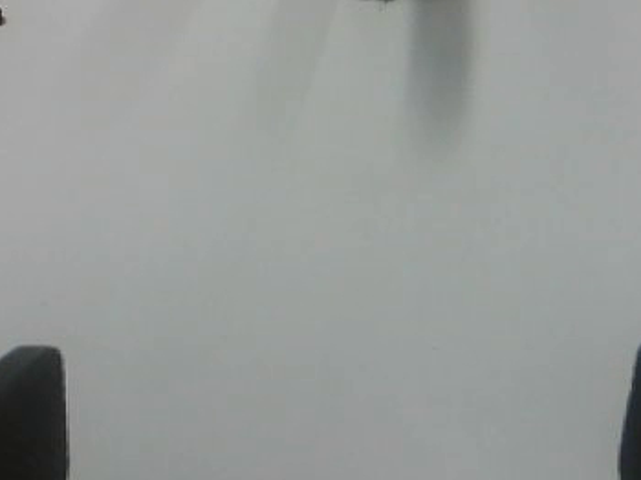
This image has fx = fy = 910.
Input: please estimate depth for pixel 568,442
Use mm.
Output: 358mm or so.
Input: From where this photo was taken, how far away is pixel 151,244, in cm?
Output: 43cm from the camera.
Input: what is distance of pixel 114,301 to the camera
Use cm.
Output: Roughly 41cm.
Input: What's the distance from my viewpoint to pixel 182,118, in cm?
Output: Looks like 47cm.
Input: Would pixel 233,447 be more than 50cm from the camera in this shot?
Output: No.
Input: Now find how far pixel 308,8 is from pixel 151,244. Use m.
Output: 0.18m
